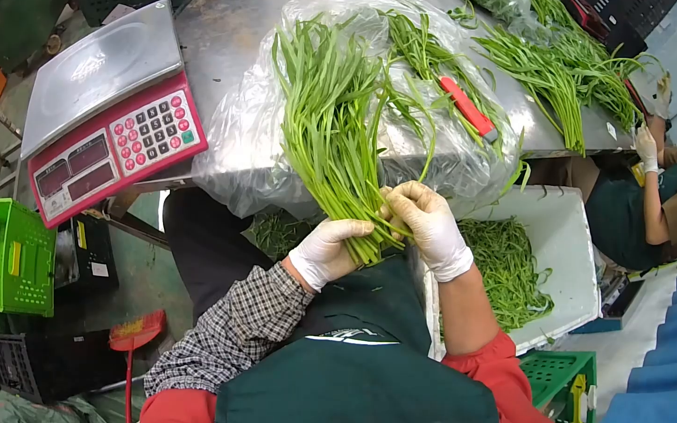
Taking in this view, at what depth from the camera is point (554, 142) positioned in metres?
0.49

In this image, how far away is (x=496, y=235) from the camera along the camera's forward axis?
0.88 m

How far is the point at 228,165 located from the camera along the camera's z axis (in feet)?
1.16

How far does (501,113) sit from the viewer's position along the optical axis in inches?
17.21

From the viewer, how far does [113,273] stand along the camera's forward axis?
0.99 meters

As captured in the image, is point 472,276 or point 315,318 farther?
point 315,318

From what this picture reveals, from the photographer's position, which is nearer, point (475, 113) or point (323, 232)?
point (323, 232)

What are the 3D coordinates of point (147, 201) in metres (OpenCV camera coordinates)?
(-0.892, -0.032, 1.125)

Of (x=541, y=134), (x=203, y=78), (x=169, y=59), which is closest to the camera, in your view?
(x=169, y=59)

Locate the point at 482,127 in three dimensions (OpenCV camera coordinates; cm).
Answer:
(24.5, -13.7, 42.5)

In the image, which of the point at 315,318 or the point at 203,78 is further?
the point at 203,78

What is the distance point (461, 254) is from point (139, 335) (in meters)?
1.20

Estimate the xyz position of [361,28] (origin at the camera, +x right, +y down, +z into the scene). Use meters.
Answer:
(0.042, -0.317, 0.424)

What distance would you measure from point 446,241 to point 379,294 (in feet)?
0.70

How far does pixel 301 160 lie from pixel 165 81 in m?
0.21

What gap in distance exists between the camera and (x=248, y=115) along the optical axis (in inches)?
13.98

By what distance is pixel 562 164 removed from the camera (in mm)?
794

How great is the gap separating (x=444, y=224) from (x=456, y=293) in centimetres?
8.6

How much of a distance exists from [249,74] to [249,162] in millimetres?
145

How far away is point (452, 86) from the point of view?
1.458 ft

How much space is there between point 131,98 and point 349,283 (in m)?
0.44

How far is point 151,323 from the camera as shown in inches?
36.31

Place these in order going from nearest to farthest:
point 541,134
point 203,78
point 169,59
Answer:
point 169,59 < point 203,78 < point 541,134
